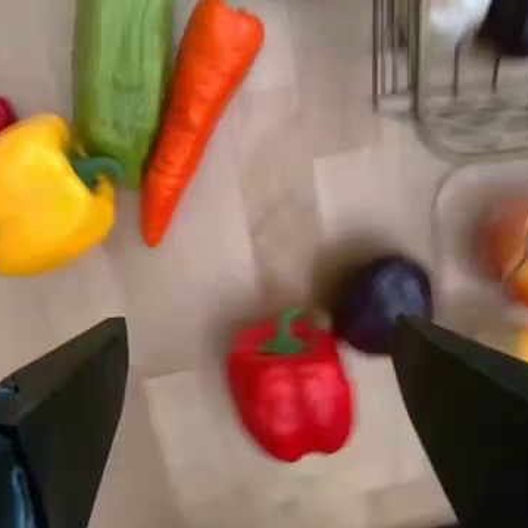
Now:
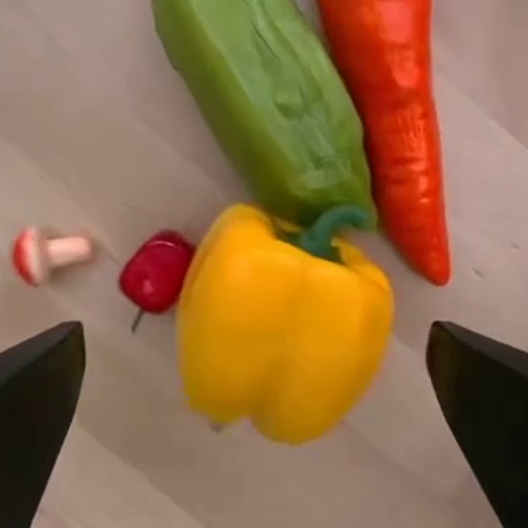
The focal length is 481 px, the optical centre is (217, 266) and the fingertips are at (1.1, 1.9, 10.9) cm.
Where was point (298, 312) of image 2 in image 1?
[42, 197]
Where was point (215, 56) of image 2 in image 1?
[97, 22]
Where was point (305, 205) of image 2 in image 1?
[94, 144]
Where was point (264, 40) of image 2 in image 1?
[129, 37]
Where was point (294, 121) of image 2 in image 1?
[117, 93]
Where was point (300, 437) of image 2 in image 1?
out of view
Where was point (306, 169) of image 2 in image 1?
[106, 124]
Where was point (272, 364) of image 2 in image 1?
[8, 216]
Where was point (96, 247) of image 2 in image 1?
out of view
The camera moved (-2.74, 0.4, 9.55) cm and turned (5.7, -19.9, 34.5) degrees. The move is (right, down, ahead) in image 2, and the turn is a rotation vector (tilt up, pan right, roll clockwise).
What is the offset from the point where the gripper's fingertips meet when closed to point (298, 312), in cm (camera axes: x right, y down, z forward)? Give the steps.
Same point in image 1: (42, 197)
Lens distortion: small
Corrected for the turn = (42, 197) rotated by (-5.7, 19.9, -34.5) degrees = (213, 302)
Disparity in x = 213 − 298 = -85 px
Pixels from centre = 213 − 217 = -4 px
Depth = (focal length × move right − pixels from centre × move ahead) / disparity = (481 × (-2.74) − (-4) × 9.55) / (-85) = (-1317.94 − (-38.2)) / (-85) = -1279.74 / (-85) = 15.1 cm
Right of the camera = (x − centre x) × depth / focal length = (298 − 217) × 15.1 / 481 = 2.5 cm
Down from the camera = (y − centre y) × depth / focal length = (312 − 266) × 15.1 / 481 = 1.4 cm
Offset = (right, down, depth) − fingertips = (2.5, 1.4, 15.1) − (1.1, 1.9, 10.9) = (1.4, -0.5, 4.2) cm
Between the fingers? no
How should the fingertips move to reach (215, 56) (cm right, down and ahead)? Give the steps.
Same point in image 1: (97, 22)
Lens distortion: small
Corrected for the turn = (97, 22) rotated by (-5.7, 19.9, -34.5) degrees = (167, 143)
Disparity in y = 143 − 56 = 87 px
Pixels from centre = 143 − 266 = -123 px
Depth = (focal length × move down − pixels from centre × move ahead) / disparity = (481 × 0.4 − (-123) × 9.55) / 87 = (192.4 − (-1174.65)) / 87 = 1367.05 / 87 = 15.7 cm
Right of the camera = (x − centre x) × depth / focal length = (215 − 217) × 15.7 / 481 = -0.1 cm
Down from the camera = (y − centre y) × depth / focal length = (56 − 266) × 15.7 / 481 = -6.9 cm
Offset = (right, down, depth) − fingertips = (-0.1, -6.9, 15.7) − (1.1, 1.9, 10.9) = (-1.2, -8.8, 4.8) cm
Between the fingers? no
